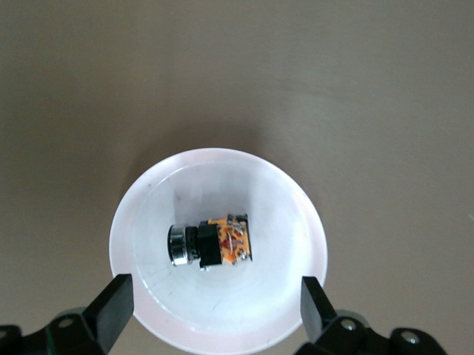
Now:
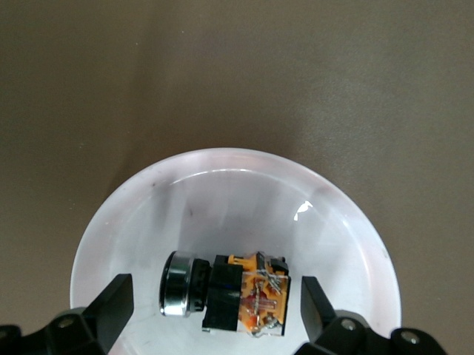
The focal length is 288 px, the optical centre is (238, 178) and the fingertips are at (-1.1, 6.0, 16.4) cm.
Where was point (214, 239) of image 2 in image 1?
[197, 211]
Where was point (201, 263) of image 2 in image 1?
[191, 228]
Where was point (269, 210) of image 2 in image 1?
[230, 185]
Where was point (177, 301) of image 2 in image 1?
[180, 254]
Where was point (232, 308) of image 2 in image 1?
[216, 249]
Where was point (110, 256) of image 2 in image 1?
[131, 240]
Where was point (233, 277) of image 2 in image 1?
[212, 231]
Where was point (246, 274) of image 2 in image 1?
[220, 227]
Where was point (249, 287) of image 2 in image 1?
[223, 234]
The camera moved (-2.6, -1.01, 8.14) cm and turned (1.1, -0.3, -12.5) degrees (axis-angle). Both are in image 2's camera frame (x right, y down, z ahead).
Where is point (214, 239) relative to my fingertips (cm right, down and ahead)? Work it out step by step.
Match in image 1: (197, 211)
Lens distortion: small
With the camera's turn undone = (197, 211) rotated by (-1.1, 0.3, 12.5) degrees = (192, 207)
Disparity in y = 207 - 239 = -32 px
Pixels from centre = 207 - 178 = 29 px
Depth = (focal length · move down - pixels from centre · move ahead) / disparity = (288 · (-1.01) - 29 · 8.14) / (-32) = (-290.88 - 236.06) / (-32) = -526.94 / (-32) = 16.5 cm
Right of the camera = (x - centre x) · depth / focal length = (214 - 238) · 16.5 / 288 = -1.4 cm
Down from the camera = (y - centre y) · depth / focal length = (239 - 178) · 16.5 / 288 = 3.5 cm
From the fingertips = (right, down, depth) - fingertips = (-1.4, 3.5, 16.5) - (-1.1, 6.0, 16.4) = (-0.3, -2.5, 0.1) cm
Between the fingers? no
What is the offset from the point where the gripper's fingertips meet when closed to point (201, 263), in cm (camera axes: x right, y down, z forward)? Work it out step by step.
Match in image 1: (191, 228)
Lens distortion: small
With the camera's turn undone = (191, 228) rotated by (-1.1, 0.3, 12.5) degrees = (182, 222)
Disparity in y = 222 - 263 = -41 px
Pixels from centre = 222 - 178 = 44 px
Depth = (focal length · move down - pixels from centre · move ahead) / disparity = (288 · (-1.01) - 44 · 8.14) / (-41) = (-290.88 - 358.16) / (-41) = -649.04 / (-41) = 15.8 cm
Right of the camera = (x - centre x) · depth / focal length = (201 - 238) · 15.8 / 288 = -2.0 cm
Down from the camera = (y - centre y) · depth / focal length = (263 - 178) · 15.8 / 288 = 4.7 cm
From the fingertips = (right, down, depth) - fingertips = (-2.0, 4.7, 15.8) - (-1.1, 6.0, 16.4) = (-0.9, -1.3, -0.6) cm
Between the fingers? maybe
